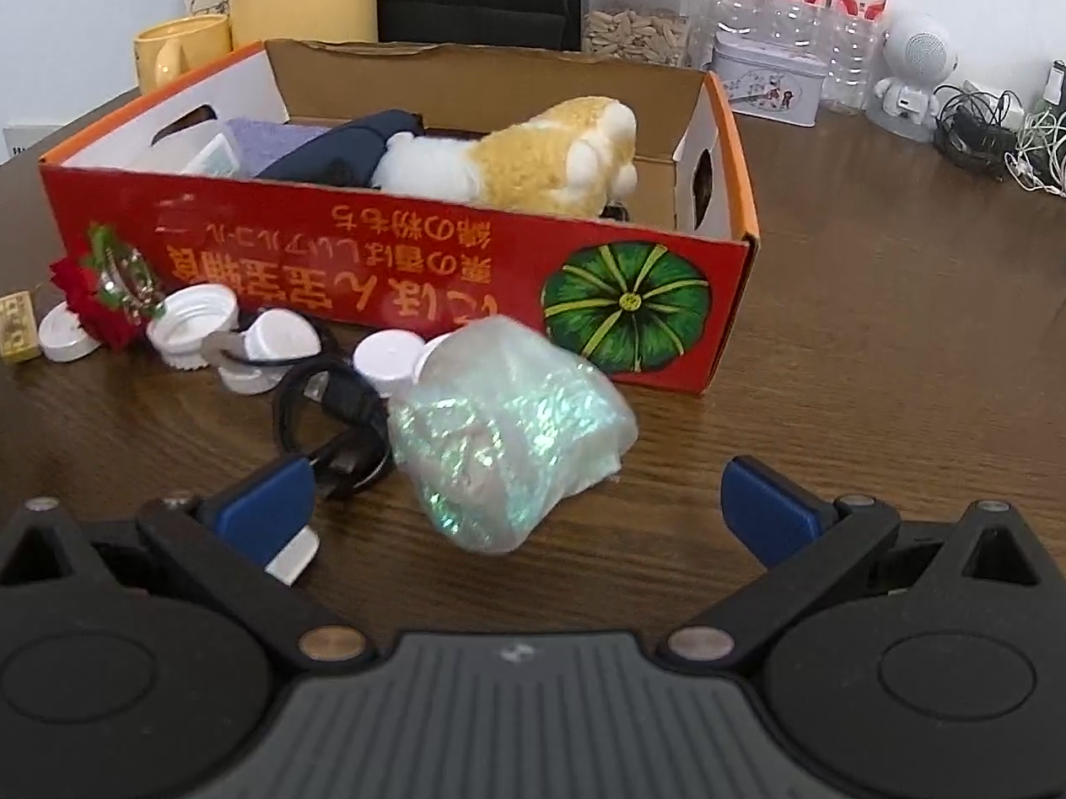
**If a person has spotted the plush toy, is looking leftward in the picture the right advice for finding the small beige block near (18, 328)?**
yes

**To make space for a caption beside the small beige block near (18, 328), away from the plush toy, should the image be padded on the right or left edge?**
left

**First claim: the red artificial flower near (88, 288) is nearer the camera than the seed jar. Second claim: the seed jar is nearer the camera than the red artificial flower near (88, 288). Which is true, the first claim or the second claim?**
the first claim

**If the lens is focused on the seed jar, should I tell the photographer to turn the focus nearer or farther to sharpen the small beige block near (18, 328)?**
nearer

**If the red artificial flower near (88, 288) had been mistakenly moved to exactly where the seed jar is, which way would it need to go back in the image, left or right?**
left

**Is the pixel column number of the red artificial flower near (88, 288) higher than that of the image's centre column?**
no

